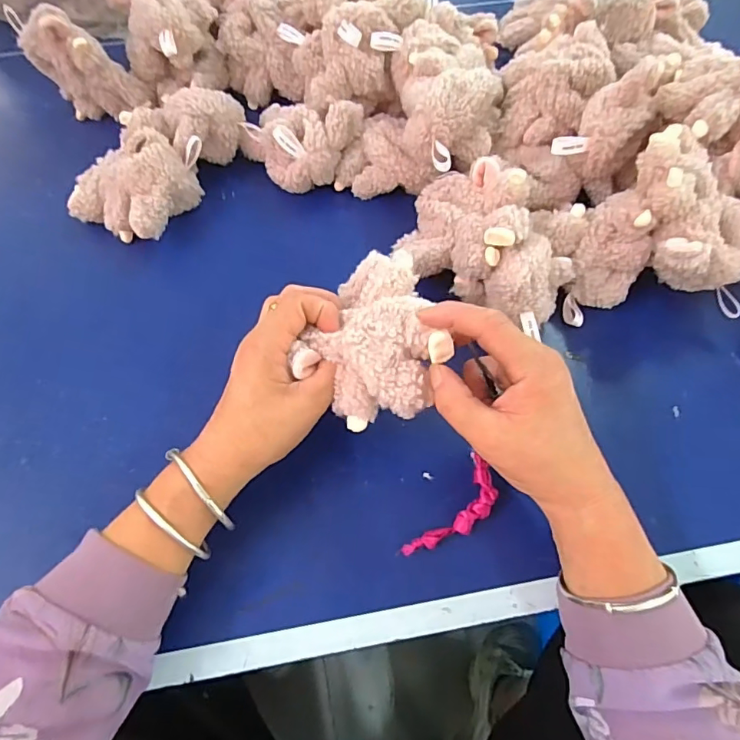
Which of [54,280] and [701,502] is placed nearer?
[701,502]

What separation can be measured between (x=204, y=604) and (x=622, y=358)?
0.377 m

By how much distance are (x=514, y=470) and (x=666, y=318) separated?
24.7cm

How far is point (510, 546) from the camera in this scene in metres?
0.348

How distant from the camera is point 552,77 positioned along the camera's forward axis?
44.8 cm

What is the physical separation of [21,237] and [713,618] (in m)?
0.672

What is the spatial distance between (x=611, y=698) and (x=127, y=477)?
35.1 centimetres

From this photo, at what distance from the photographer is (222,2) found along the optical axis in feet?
1.909

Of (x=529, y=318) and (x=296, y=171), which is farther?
(x=296, y=171)

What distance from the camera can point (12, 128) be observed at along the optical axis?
59.1 cm

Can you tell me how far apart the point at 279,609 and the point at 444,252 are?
305 millimetres

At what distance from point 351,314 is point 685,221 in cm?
27.2

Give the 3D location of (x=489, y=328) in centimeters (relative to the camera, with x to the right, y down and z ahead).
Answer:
(6.8, -2.4, 28.0)

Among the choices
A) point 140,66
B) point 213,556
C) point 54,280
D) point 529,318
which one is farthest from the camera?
point 140,66

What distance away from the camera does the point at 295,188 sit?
50.5cm

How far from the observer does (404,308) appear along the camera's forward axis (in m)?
0.321

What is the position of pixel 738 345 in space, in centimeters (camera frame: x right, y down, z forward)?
(31.3, -2.1, 41.9)

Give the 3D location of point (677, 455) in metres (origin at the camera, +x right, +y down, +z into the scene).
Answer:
(0.239, 0.066, 0.383)

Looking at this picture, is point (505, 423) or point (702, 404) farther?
point (702, 404)

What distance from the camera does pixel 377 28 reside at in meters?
0.472

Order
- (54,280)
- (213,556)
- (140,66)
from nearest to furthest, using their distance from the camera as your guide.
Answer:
(213,556), (54,280), (140,66)

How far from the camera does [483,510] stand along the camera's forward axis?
35.2 centimetres

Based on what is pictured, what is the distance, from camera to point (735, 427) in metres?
0.390
